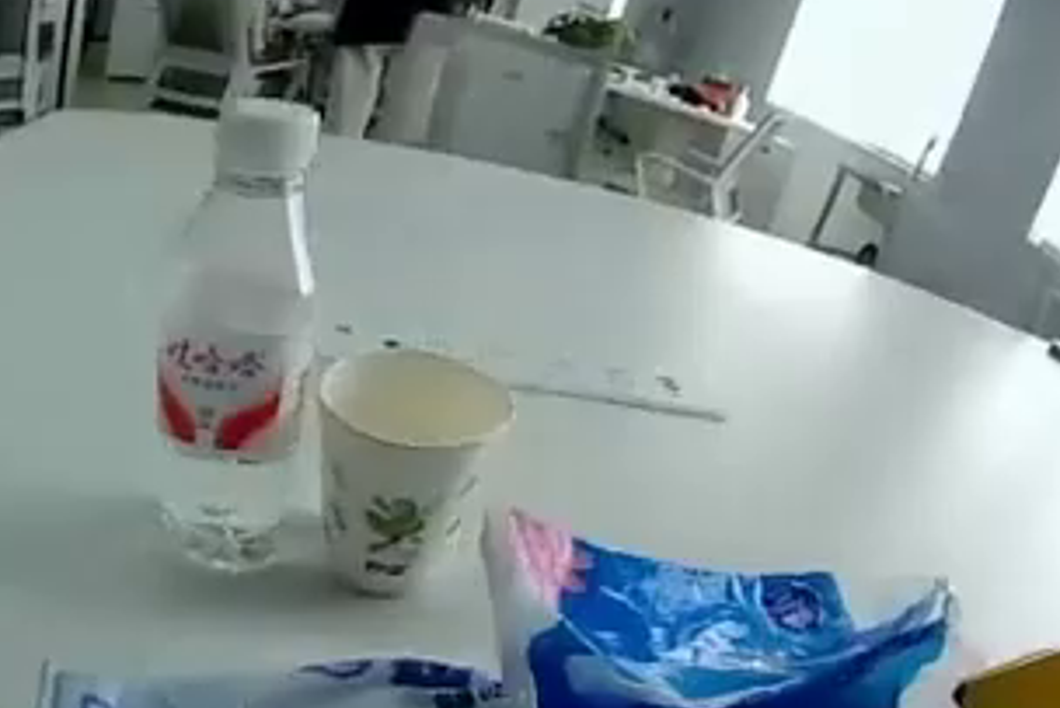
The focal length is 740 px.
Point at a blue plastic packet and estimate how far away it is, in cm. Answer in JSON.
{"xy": [761, 702], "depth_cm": 15.8}
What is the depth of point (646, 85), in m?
3.28
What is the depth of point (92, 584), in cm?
24.7
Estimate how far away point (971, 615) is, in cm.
39.6
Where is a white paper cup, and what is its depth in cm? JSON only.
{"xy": [395, 490], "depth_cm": 25.2}
